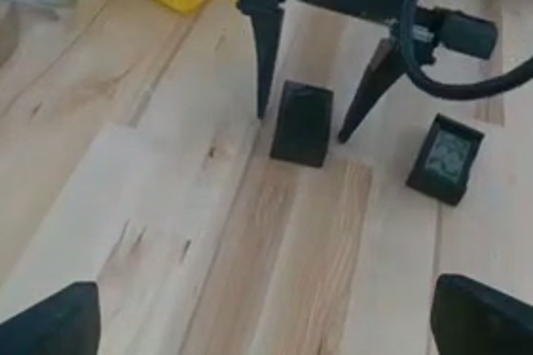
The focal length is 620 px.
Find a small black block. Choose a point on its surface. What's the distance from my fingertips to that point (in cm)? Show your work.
Where the fingertips would meet: pixel (275, 303), depth ≈ 11.0 cm
Small black block: pixel (304, 112), depth ≈ 40.9 cm
Forward = object depth − fingertip depth = 40.9 − 11.0 = 29.9 cm
Right of the fingertips ≈ 4.7 cm
Down from the fingertips ≈ -7.4 cm
Distance = √(forward² + right² + down²) = √(29.9² + 4.7² + (-7.4)²) = 31.2 cm
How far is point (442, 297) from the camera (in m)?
0.104
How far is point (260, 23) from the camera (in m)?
0.377
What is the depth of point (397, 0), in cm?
33.0
